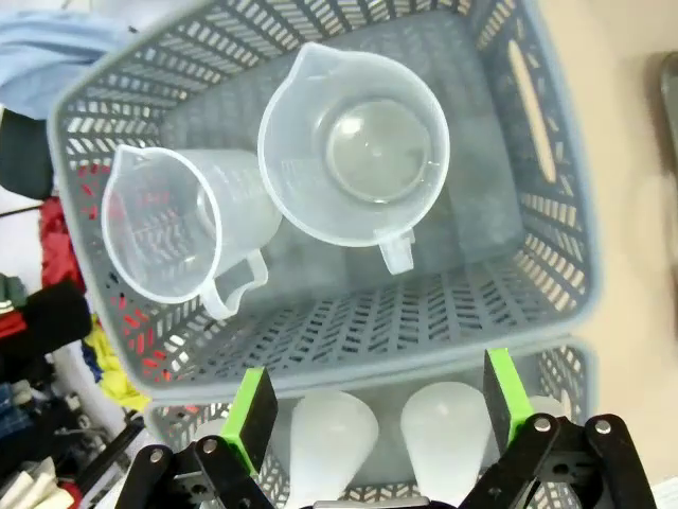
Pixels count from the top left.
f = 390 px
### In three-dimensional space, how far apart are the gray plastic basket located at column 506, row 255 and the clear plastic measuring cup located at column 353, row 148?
5.8 in.

